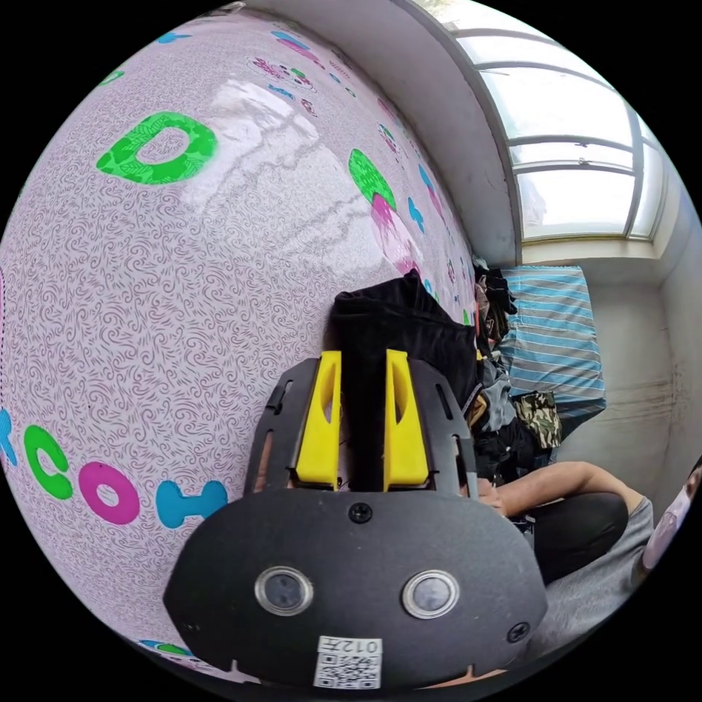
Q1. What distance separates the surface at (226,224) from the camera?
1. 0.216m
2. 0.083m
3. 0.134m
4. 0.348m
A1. 3

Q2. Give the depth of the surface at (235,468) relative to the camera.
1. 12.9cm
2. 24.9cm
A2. 1

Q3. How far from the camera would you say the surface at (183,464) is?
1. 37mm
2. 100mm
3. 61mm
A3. 2

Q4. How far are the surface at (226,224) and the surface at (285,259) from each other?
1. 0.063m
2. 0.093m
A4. 1

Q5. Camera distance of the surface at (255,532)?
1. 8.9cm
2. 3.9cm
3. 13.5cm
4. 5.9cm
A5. 2

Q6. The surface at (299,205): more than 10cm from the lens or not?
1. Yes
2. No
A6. 1

